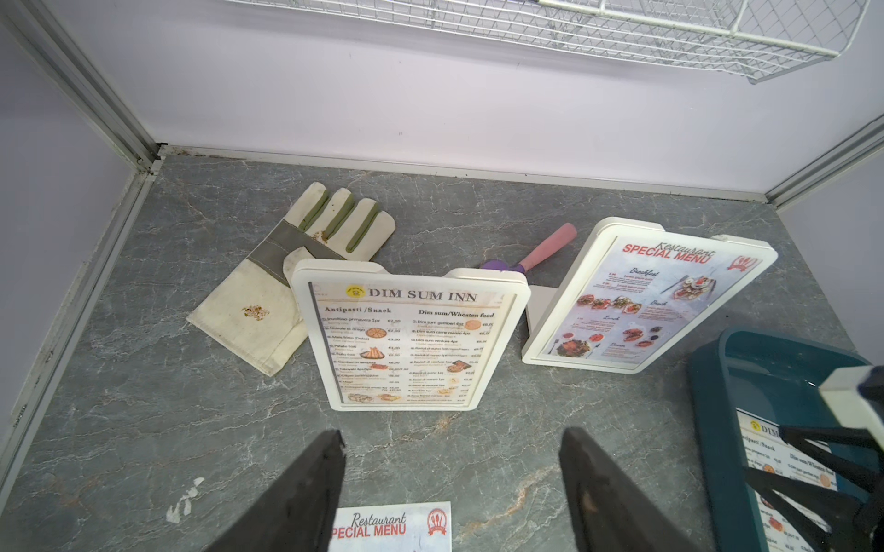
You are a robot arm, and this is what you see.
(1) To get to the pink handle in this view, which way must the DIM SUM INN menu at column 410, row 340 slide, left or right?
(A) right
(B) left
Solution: A
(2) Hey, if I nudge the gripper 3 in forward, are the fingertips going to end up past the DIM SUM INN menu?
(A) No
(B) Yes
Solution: A
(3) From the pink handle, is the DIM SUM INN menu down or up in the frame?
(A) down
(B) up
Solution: A
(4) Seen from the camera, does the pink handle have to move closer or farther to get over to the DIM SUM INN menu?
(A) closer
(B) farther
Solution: A
